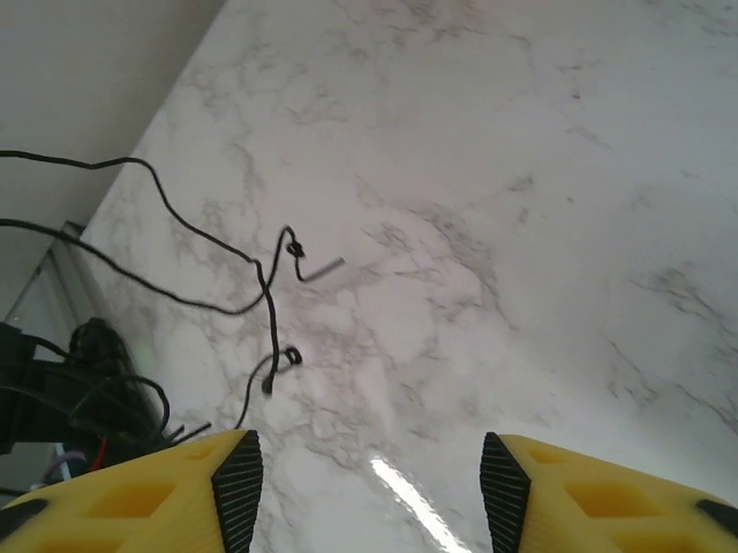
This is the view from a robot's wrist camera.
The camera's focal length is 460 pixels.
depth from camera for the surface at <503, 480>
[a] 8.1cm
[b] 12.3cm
[a] 8.1cm
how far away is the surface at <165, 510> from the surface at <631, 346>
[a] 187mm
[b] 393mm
[a] 187mm
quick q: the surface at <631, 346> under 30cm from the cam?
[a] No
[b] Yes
[b] Yes
